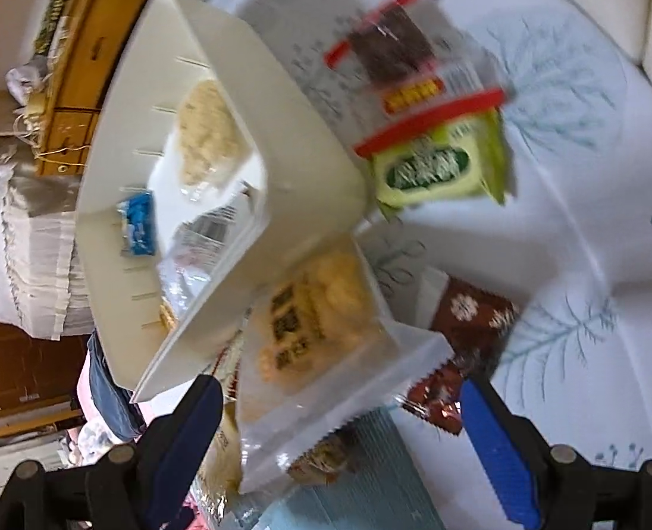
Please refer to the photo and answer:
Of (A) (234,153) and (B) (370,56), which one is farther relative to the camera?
(A) (234,153)

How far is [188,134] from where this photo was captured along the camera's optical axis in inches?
11.23

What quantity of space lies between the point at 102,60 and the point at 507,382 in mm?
1233

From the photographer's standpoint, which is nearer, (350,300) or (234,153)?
(350,300)

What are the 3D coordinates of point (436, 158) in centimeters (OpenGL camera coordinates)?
(5.3, 5.2, -16.4)

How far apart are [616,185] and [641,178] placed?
0.014m

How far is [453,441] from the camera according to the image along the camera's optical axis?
0.188m

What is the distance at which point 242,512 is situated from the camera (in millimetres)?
240

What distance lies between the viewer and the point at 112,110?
288 mm

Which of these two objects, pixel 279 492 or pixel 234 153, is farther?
pixel 234 153

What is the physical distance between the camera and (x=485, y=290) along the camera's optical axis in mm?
171

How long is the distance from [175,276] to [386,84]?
7.00 inches

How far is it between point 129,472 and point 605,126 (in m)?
0.214

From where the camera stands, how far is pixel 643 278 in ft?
0.388

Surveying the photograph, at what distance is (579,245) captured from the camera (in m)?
0.139

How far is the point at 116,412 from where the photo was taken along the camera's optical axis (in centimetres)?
96.5

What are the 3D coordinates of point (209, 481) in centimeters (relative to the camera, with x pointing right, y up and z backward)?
(-10.3, -18.4, -26.2)
